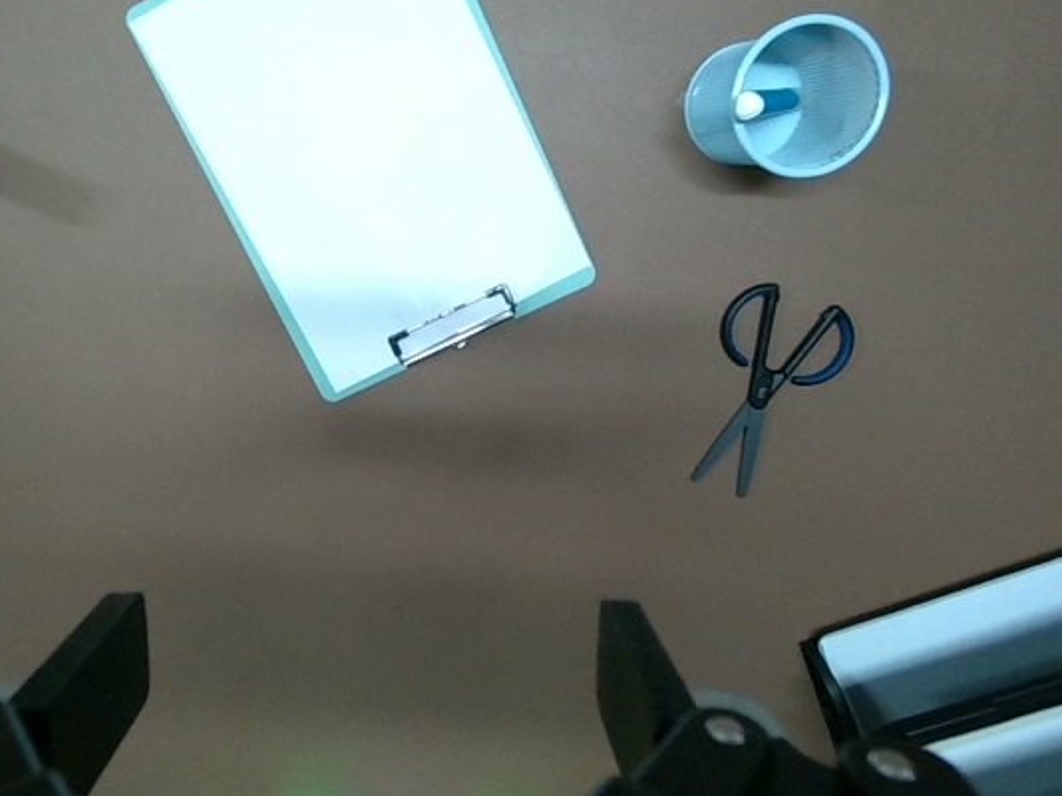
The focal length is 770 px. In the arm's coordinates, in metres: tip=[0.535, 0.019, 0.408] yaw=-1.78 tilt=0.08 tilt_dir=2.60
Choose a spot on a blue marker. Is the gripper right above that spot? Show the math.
Blue marker: at (754, 104)
Where the gripper would land: (424, 313)
Offset right in the picture ≈ 0.185 m
Offset up in the picture ≈ 0.134 m
Picture right, in the arm's axes = (cos(yaw), sin(yaw)) = (cos(-1.78), sin(-1.78)) = (-0.208, -0.978)
Picture up, in the arm's axes = (-sin(yaw), cos(yaw)) = (0.978, -0.208)
Move = offset right × picture right + offset up × picture up = 0.185 × (-0.208, -0.978) + 0.134 × (0.978, -0.208) = (0.093, -0.209) m
Target = tip + move = (0.535, 0.019) + (0.093, -0.209) = (0.628, -0.190) m
Length of the move = √(0.093² + (-0.209)²) = 0.229 m
Lined up (within 0.02 m)? 0.229 ≥ 0.02, so no
